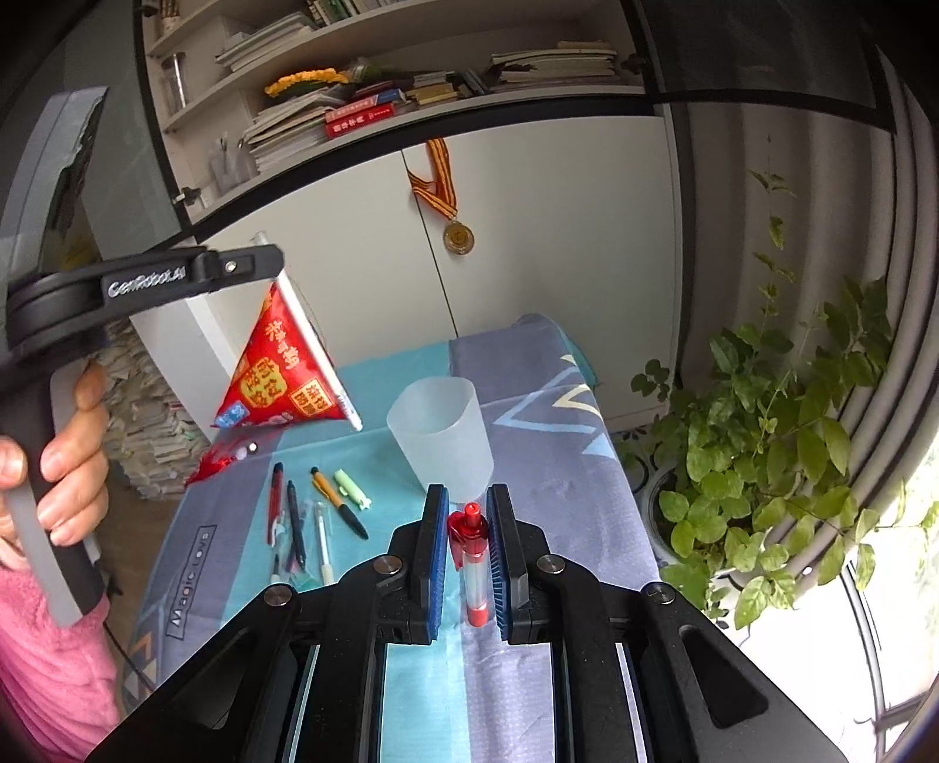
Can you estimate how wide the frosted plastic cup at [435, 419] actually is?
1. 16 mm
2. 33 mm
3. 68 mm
3

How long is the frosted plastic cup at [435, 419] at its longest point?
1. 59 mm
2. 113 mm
2

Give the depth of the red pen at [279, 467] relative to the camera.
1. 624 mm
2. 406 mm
2

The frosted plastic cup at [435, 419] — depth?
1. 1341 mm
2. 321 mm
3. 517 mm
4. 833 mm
2

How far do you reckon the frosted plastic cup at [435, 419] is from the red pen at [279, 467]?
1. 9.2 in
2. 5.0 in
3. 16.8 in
1

